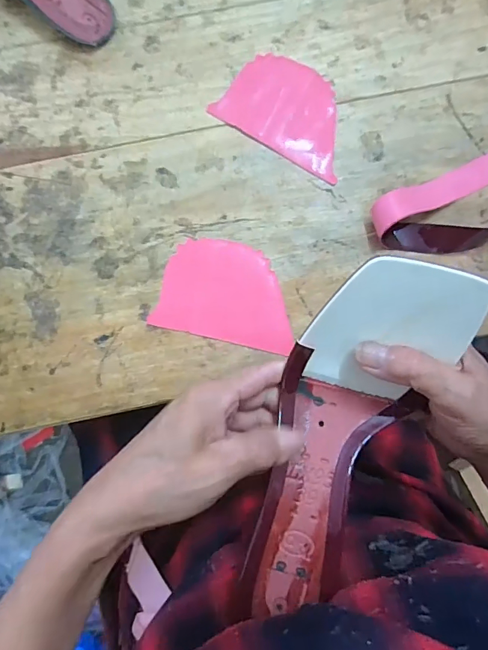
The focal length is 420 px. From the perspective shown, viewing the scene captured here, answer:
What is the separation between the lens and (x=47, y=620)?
212mm

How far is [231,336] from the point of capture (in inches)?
14.52

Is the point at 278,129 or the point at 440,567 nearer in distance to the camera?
the point at 440,567

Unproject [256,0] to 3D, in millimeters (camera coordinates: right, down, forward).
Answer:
(13, -321, 417)

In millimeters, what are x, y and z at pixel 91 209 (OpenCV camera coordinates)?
(-139, -105, 384)

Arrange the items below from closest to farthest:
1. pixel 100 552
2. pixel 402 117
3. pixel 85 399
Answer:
pixel 100 552, pixel 85 399, pixel 402 117

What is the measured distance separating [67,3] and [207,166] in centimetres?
20.3

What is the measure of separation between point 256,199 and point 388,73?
0.18 m

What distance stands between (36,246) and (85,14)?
0.23 m

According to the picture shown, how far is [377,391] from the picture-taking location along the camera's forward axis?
0.27 metres

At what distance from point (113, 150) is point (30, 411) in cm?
24.6

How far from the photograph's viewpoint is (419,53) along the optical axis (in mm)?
408

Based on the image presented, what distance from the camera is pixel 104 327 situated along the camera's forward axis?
370mm

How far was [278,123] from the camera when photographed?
0.40m

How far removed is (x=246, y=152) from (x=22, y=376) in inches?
11.23

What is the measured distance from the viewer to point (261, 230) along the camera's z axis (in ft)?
1.25

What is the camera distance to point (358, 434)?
26.8cm

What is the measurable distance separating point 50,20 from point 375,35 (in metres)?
0.31

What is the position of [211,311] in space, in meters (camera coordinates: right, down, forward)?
(-0.028, -0.012, 0.373)

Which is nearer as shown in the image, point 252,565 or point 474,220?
point 252,565

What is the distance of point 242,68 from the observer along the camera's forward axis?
405 mm

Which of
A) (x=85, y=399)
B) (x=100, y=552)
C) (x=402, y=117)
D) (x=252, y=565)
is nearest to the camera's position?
(x=100, y=552)
